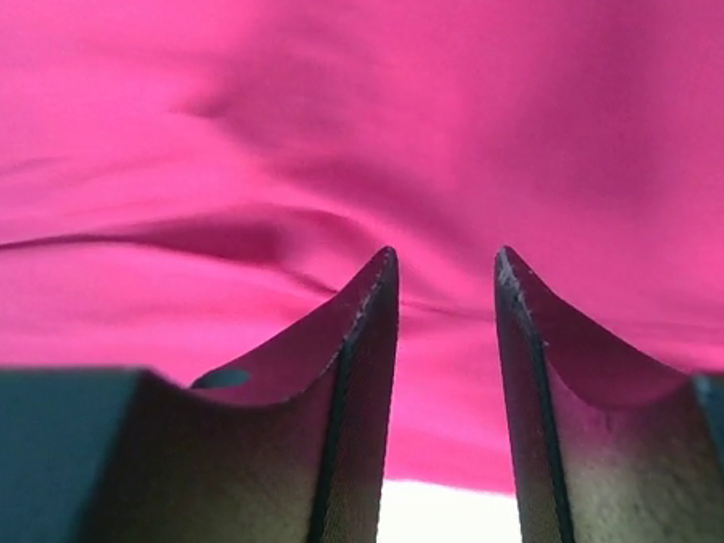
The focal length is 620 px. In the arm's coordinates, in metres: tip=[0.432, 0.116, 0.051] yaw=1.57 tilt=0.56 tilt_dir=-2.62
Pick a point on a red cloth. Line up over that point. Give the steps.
Red cloth: pixel (641, 44)
Spot straight below the gripper: (480, 213)
Gap right in the picture ≈ 0.039 m
Gap up in the picture ≈ 0.050 m
Picture right, in the arm's axes = (cos(yaw), sin(yaw)) = (cos(1.57), sin(1.57)) = (0.001, 1.000)
Picture up, in the arm's axes = (-sin(yaw), cos(yaw)) = (-1.000, 0.001)
Move = gap right * picture right + gap up * picture up = 0.039 * (0.001, 1.000) + 0.050 * (-1.000, 0.001) = (-0.050, 0.039) m
Target = tip + move = (0.432, 0.116) + (-0.050, 0.039) = (0.382, 0.155) m
Length of the move = sqrt((-0.050)^2 + 0.039^2) = 0.063 m
Already lined up (within 0.02 m)? 0.063 >= 0.02, so no
